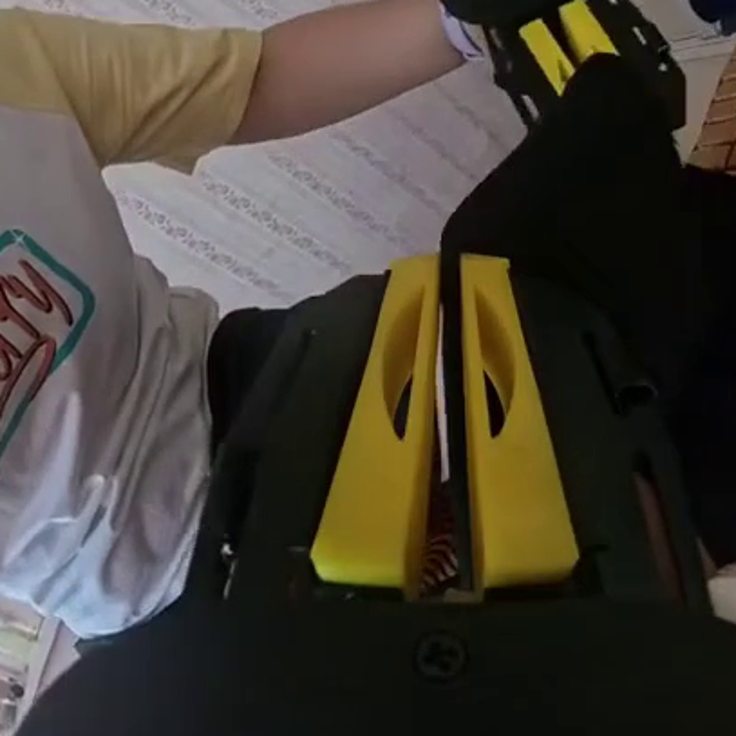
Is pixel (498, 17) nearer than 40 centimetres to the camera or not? yes
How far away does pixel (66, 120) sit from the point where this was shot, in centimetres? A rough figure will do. That's 30 centimetres.
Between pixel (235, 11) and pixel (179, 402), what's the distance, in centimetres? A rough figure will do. approx 105 centimetres
